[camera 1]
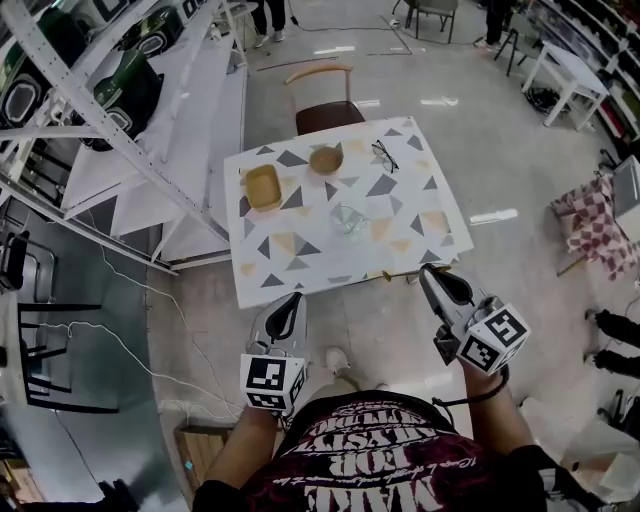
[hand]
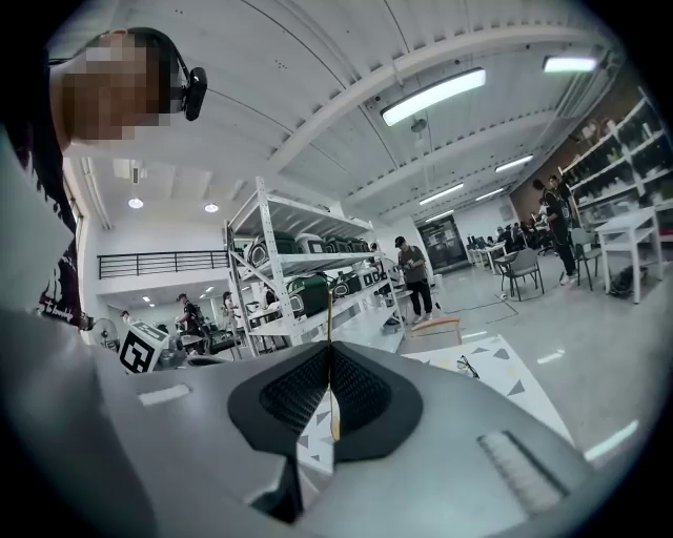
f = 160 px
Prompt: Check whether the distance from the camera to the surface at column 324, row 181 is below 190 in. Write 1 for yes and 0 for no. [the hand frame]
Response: 1

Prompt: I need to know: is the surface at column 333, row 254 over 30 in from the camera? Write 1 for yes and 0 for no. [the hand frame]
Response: 1

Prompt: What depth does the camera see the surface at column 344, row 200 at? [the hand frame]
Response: roughly 126.0 in

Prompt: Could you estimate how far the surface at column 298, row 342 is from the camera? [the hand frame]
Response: roughly 31.0 in

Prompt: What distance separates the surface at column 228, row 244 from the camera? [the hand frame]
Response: roughly 46.3 in

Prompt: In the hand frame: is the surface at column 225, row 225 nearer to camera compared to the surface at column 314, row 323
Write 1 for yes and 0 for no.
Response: 0

